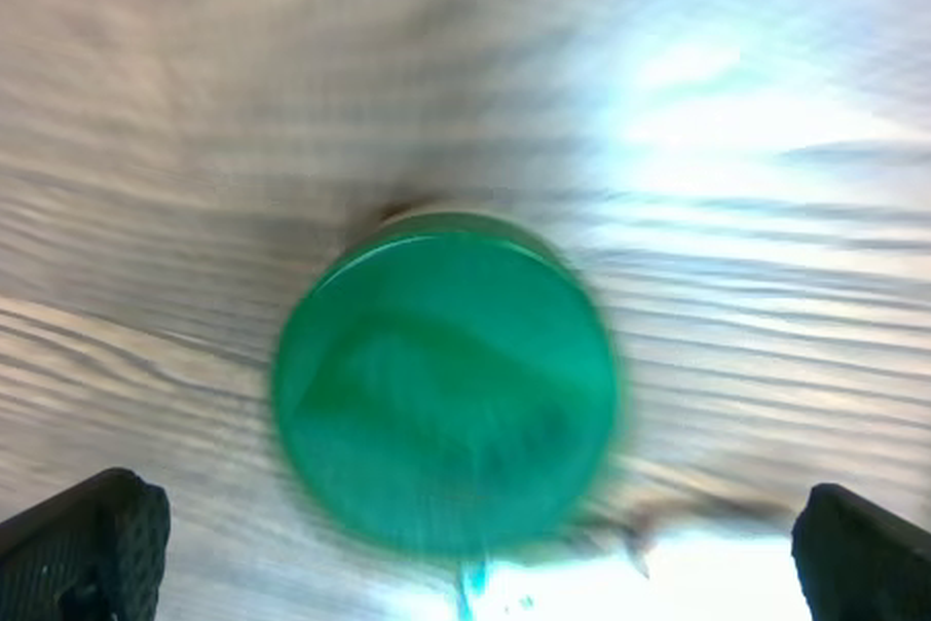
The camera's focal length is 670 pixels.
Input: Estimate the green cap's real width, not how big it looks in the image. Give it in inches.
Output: 2.4in.
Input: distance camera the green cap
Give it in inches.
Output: 4.5in.
